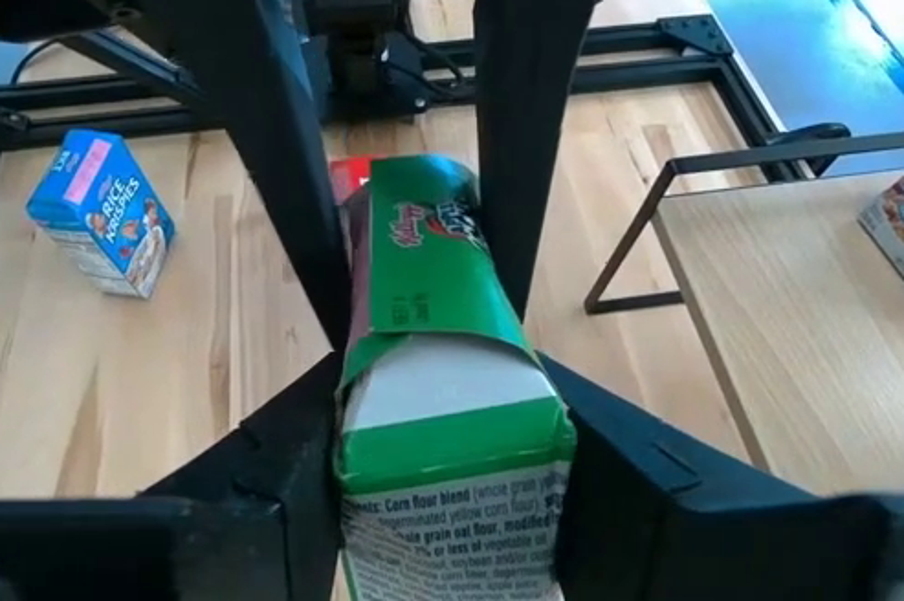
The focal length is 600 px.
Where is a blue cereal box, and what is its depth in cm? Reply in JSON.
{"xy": [92, 206], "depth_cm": 40.9}
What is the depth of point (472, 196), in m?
0.114
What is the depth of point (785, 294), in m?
0.327
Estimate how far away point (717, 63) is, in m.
0.603
